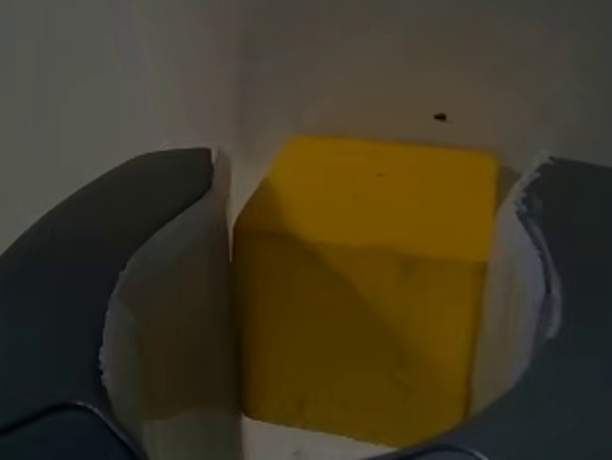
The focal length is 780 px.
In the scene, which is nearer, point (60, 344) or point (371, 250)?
point (60, 344)

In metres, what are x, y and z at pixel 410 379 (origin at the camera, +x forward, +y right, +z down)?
(0.118, 0.015, 0.022)

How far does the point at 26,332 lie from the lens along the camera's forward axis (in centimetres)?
8.1

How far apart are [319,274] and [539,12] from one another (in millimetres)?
59

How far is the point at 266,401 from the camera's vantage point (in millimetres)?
125

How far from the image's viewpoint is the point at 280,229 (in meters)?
0.117

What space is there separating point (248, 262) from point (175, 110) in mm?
53

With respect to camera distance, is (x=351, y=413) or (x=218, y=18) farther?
(x=218, y=18)

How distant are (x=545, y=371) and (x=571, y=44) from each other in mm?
82

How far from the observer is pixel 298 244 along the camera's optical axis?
116 mm

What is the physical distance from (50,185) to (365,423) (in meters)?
0.096

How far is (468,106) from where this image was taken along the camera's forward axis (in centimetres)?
14.4

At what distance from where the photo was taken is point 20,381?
75 mm

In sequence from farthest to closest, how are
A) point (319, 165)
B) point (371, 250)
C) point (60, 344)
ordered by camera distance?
point (319, 165) → point (371, 250) → point (60, 344)

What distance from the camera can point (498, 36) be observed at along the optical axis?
13.7 cm

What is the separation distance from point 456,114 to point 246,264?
2.07 inches

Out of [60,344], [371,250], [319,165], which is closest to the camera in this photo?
[60,344]

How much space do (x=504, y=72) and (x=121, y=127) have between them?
0.256 ft

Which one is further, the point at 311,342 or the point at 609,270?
the point at 311,342

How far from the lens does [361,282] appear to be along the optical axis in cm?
11.5

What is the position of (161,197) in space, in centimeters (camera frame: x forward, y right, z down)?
(10.1, -1.9, -0.4)

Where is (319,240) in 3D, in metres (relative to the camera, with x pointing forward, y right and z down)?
(0.115, 0.002, 0.002)

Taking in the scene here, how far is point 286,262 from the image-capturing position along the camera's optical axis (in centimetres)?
11.7
